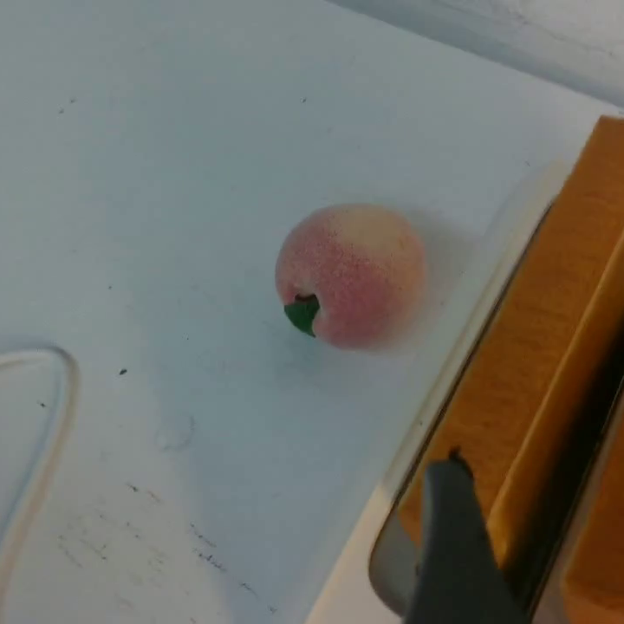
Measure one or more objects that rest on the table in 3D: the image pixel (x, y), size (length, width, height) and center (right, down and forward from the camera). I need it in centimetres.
1. pink peach: [347, 276], [7.5, 5.5, 7.4], [2.3, -0.9, 41.9] cm

